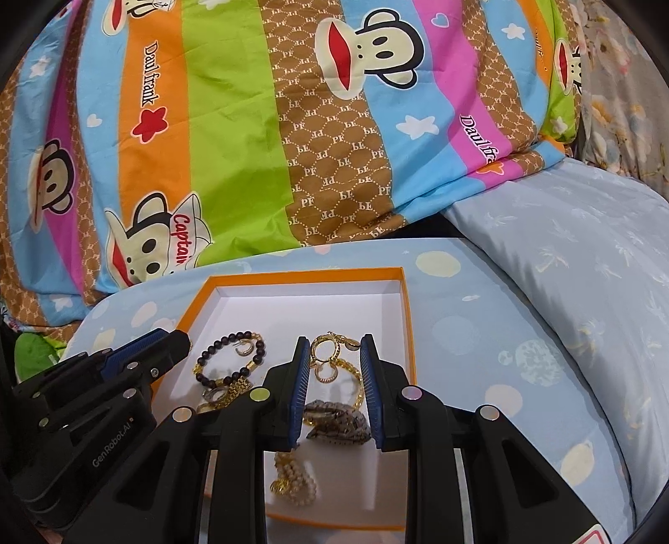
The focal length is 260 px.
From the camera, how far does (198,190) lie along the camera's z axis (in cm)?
32.0

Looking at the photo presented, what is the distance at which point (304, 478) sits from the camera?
12.6cm

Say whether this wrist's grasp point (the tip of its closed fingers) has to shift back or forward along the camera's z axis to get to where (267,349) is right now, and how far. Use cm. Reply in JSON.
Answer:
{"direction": "forward", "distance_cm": 8.6}

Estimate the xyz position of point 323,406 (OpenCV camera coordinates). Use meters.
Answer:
(-0.009, 0.082, 0.157)

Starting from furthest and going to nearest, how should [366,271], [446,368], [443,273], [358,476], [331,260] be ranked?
[331,260] > [443,273] > [366,271] > [446,368] > [358,476]

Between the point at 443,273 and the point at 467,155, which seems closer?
the point at 443,273

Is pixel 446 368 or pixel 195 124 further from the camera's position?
pixel 195 124

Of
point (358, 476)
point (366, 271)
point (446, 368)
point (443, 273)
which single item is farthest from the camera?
point (443, 273)

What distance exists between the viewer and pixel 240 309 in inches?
10.20

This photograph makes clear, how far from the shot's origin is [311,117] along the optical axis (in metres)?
0.333

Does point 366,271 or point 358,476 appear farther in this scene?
point 366,271

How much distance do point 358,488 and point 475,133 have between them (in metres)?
0.496

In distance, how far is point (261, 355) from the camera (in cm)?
20.8

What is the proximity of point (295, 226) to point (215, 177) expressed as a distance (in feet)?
0.463

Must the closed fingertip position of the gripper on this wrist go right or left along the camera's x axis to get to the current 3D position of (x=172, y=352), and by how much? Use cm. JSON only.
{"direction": "left", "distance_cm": 9.6}

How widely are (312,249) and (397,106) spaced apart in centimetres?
26.6

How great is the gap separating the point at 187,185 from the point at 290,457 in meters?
0.364

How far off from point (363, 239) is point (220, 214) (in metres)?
0.207

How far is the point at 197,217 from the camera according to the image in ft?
1.096

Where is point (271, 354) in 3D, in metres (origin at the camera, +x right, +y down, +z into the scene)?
(-0.055, 0.062, 0.212)

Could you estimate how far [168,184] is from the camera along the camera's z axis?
312 millimetres

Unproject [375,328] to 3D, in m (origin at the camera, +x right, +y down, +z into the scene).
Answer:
(0.034, 0.040, 0.218)

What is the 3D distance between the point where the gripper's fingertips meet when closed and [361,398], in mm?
63

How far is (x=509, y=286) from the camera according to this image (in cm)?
22.9

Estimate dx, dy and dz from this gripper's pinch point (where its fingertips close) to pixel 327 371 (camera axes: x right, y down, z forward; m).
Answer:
(-0.008, 0.033, 0.063)

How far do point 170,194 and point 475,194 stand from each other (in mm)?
449

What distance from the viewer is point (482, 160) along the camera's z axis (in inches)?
13.05
